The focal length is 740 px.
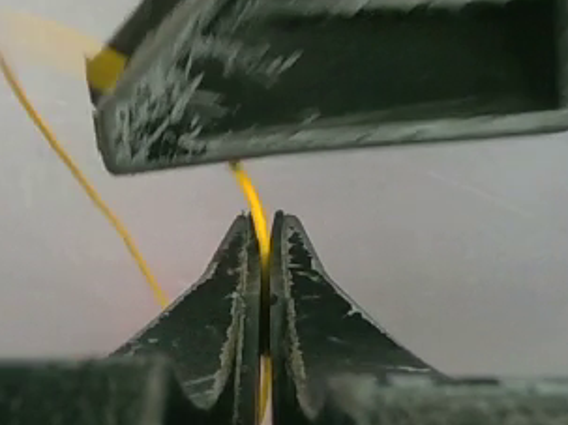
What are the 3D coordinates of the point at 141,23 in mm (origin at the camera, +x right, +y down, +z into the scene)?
(-41, -55, 207)

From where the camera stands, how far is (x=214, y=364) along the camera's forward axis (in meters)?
0.080

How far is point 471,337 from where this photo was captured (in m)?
0.614

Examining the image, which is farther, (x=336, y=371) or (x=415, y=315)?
(x=415, y=315)

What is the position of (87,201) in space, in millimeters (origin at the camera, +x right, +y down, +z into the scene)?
(-164, -10, 612)

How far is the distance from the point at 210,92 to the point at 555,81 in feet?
0.186

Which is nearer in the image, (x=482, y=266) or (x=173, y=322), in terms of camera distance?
(x=173, y=322)

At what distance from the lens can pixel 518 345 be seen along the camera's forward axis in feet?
1.991

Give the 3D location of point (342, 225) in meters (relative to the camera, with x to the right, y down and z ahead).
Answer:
(0.045, 0.009, 0.575)

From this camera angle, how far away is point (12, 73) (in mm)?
554

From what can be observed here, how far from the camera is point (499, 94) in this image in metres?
0.124

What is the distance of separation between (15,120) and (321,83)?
510 mm

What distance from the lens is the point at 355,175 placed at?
547 mm

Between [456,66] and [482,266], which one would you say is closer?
[456,66]

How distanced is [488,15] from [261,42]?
40 millimetres

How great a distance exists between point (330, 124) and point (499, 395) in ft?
0.304

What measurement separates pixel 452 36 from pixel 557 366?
0.545 metres

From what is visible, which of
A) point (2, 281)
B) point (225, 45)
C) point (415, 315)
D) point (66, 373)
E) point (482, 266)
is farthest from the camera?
point (2, 281)

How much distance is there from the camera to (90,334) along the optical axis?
708mm

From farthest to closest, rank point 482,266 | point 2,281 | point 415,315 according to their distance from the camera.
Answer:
point 2,281
point 415,315
point 482,266

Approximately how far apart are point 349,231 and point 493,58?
45.4 cm

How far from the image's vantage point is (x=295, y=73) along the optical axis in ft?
0.399

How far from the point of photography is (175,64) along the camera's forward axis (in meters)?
0.118
